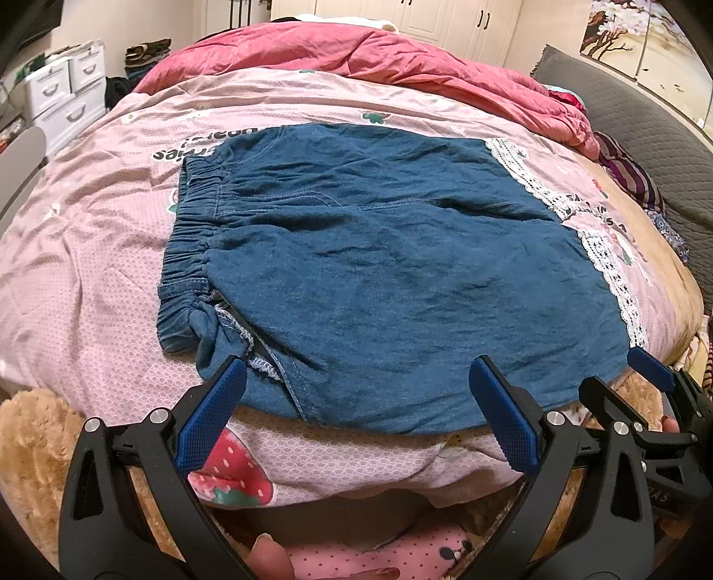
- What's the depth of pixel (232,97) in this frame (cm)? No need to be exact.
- Looks like 37 centimetres.
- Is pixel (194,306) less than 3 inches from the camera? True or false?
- false
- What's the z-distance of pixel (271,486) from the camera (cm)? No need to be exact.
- Pixel (271,486) sits about 13 centimetres away.
